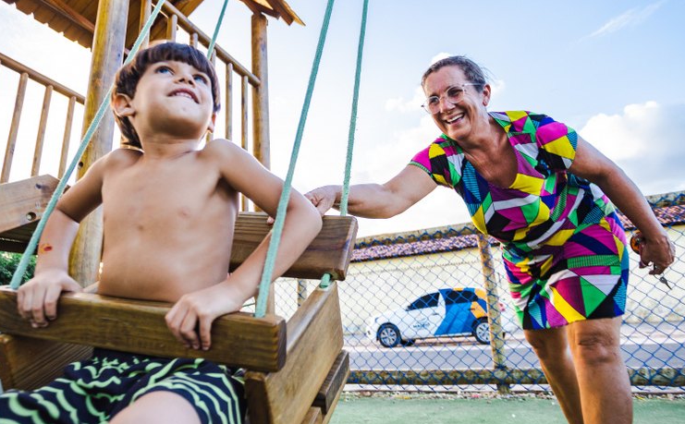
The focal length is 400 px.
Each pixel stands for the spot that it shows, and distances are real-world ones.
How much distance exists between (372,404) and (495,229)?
2131 millimetres

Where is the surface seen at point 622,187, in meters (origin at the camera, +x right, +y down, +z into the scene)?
(1.08, -0.09, 1.56)

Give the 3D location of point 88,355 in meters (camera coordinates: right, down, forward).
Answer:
(-0.69, 0.39, 1.06)

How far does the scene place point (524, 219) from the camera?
1650 mm

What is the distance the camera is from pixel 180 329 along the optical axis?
669 mm

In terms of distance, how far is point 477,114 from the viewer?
182 cm

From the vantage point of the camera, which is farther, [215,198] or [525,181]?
[525,181]

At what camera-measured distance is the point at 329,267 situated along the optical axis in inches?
42.6

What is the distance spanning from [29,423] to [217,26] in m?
1.49

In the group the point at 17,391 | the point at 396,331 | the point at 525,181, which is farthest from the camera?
the point at 396,331

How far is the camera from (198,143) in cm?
125

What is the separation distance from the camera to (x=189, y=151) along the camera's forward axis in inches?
46.3

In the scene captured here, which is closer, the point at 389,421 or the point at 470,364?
the point at 389,421

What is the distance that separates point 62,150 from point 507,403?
13.6 feet

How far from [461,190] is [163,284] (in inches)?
53.8

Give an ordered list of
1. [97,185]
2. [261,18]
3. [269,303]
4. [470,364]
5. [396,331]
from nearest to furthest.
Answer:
[97,185], [269,303], [261,18], [470,364], [396,331]

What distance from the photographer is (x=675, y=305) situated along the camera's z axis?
12.6 meters

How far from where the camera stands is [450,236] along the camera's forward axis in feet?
10.3

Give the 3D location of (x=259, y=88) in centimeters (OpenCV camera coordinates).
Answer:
(-77, -115, 365)

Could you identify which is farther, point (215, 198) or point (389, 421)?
point (389, 421)

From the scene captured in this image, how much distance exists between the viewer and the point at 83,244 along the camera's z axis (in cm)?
174

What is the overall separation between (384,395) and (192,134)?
3.09 m

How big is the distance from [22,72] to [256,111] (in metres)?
1.96
